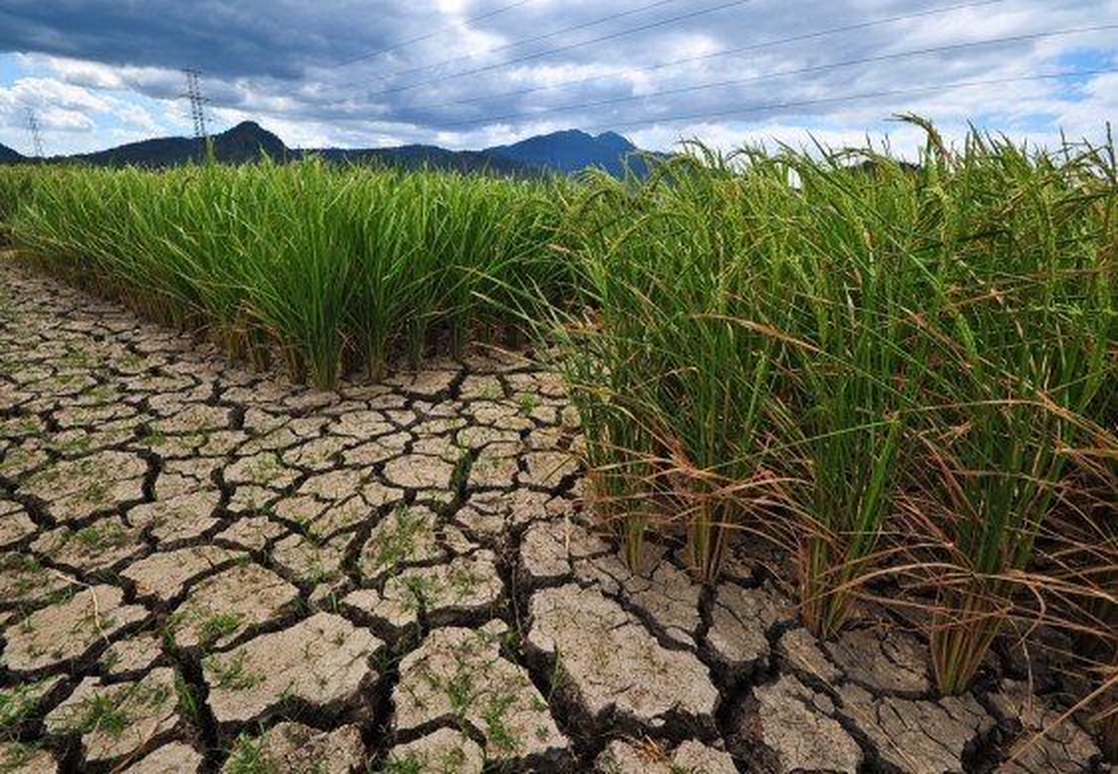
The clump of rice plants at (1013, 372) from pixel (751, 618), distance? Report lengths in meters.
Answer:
0.627 m
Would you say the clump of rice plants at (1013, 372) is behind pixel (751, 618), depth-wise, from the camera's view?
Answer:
no
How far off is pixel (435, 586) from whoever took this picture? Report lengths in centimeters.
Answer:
168.1 cm
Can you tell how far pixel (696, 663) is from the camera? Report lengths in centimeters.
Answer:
150.5 cm
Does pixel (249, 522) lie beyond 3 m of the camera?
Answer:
no
